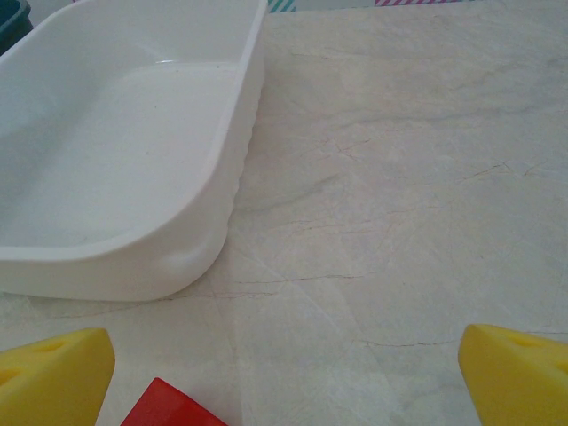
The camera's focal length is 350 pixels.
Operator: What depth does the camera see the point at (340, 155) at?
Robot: About 22.8 centimetres
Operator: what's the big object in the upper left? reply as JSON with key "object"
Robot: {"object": "white plastic tub"}
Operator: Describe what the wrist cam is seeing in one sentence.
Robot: A white plastic tub sits on a pale marble-look surface, with a red block partly visible at the bottom edge between two yellow gripper fingers.
